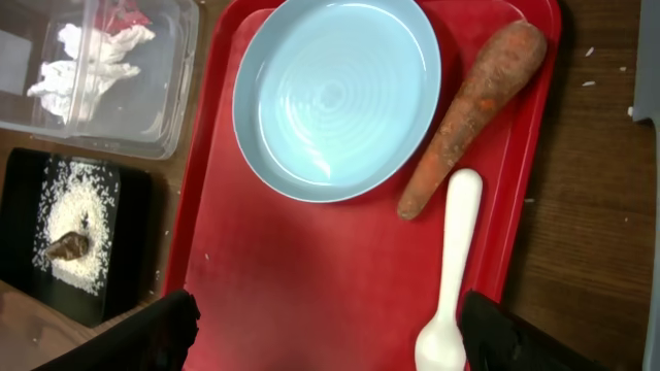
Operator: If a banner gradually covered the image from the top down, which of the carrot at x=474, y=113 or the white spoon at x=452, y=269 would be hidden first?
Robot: The carrot.
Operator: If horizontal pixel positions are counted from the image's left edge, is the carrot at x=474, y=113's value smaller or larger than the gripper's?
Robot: Larger.
